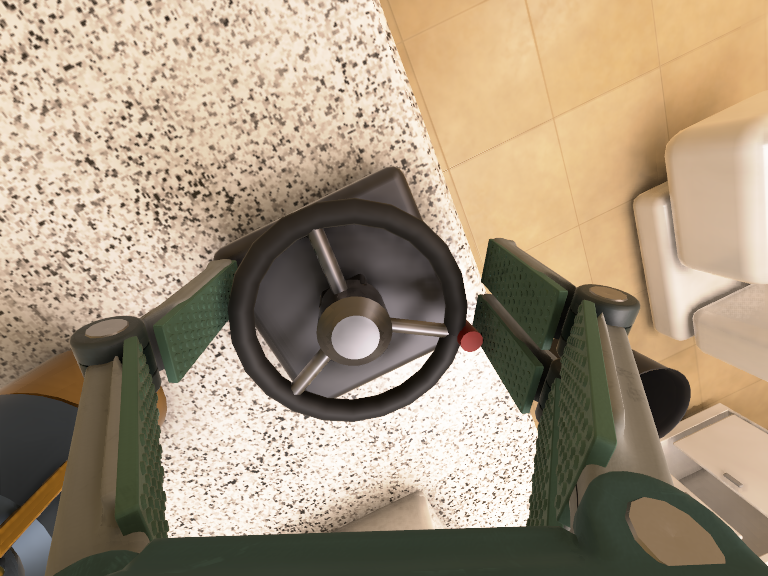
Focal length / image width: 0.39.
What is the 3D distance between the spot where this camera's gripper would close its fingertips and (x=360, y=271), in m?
0.019

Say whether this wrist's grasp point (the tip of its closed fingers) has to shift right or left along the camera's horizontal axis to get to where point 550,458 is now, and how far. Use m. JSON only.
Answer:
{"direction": "right", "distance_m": 0.059}

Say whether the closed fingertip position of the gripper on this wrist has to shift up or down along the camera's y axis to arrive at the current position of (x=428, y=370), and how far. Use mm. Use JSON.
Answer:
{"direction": "down", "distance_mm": 42}

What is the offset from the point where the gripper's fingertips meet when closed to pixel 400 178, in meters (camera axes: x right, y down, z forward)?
(0.021, -0.063, 0.003)

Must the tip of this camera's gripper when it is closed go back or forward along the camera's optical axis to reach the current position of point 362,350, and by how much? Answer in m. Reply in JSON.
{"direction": "back", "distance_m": 0.026}

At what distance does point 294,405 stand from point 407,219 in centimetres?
11.2

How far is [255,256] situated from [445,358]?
10.9cm

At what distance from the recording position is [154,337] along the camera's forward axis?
0.403 ft

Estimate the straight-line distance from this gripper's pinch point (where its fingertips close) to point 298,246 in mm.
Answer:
45

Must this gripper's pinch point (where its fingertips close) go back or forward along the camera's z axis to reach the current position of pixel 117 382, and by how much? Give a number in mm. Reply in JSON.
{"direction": "back", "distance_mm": 88}

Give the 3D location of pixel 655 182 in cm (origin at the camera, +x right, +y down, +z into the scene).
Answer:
(103.0, -40.0, 122.5)

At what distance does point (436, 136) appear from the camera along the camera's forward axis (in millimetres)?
1068

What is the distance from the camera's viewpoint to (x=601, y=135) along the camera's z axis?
3.749 ft

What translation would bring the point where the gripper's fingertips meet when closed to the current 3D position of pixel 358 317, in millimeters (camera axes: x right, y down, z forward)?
(0, 10, -31)

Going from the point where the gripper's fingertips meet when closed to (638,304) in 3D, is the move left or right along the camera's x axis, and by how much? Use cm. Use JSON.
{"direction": "right", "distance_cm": 9.6}

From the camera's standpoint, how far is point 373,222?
0.148 m

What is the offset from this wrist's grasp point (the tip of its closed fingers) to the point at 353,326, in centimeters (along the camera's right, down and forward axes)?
(-0.2, 1.5, -3.0)

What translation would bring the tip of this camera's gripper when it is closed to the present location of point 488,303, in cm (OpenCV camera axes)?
(7.0, 0.6, 0.5)

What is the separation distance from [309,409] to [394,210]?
4.41 inches

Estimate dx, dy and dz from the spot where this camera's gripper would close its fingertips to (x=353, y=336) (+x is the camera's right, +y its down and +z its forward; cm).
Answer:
(-0.2, 1.9, -2.9)
